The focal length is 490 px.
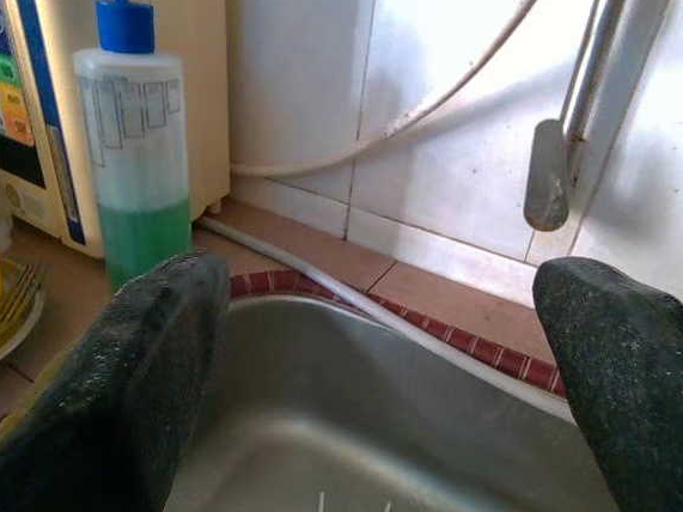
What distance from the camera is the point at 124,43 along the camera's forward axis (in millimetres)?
265

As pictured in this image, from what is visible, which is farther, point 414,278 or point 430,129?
point 414,278

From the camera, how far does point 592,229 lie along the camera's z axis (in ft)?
1.156

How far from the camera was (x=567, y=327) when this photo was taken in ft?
0.290

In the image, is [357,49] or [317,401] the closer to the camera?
[357,49]

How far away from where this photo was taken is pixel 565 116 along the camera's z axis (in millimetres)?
306

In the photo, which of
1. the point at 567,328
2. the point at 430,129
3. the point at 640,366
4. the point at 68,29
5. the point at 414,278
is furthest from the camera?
the point at 414,278

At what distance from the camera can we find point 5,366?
27.9 cm

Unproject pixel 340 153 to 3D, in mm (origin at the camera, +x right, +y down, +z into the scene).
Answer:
(-1, -91, 419)

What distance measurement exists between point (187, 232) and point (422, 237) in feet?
0.663

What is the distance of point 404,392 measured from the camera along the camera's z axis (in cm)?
38.4

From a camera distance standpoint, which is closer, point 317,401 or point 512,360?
point 512,360

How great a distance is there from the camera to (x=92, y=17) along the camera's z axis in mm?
286

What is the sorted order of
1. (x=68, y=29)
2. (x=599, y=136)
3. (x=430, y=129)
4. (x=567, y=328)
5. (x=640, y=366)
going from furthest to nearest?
(x=430, y=129) > (x=599, y=136) > (x=68, y=29) > (x=567, y=328) > (x=640, y=366)

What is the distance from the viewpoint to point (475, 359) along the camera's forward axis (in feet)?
1.147

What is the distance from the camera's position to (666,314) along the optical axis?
2.75 inches

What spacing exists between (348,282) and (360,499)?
182 mm

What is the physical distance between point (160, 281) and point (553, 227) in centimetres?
27.1

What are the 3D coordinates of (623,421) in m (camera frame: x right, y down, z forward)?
(0.042, 0.025, 0.072)

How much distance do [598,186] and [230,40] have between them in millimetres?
341

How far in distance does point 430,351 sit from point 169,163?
0.223m

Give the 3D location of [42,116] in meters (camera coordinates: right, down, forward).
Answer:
(-0.200, -0.094, 0.315)

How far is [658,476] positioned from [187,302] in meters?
0.072
